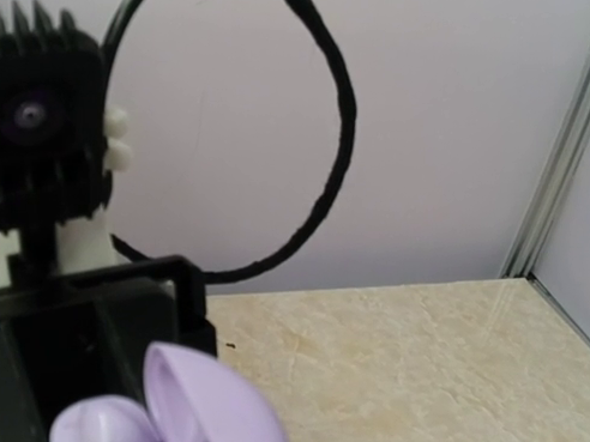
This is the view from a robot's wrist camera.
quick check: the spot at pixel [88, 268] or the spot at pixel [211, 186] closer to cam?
the spot at pixel [88, 268]
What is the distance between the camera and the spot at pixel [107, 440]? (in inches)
approximately 3.9 in
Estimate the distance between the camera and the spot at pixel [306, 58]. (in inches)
approximately 25.7 in
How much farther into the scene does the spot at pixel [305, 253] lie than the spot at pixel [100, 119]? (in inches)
approximately 26.4 in
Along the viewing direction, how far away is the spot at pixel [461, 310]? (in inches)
approximately 31.1 in
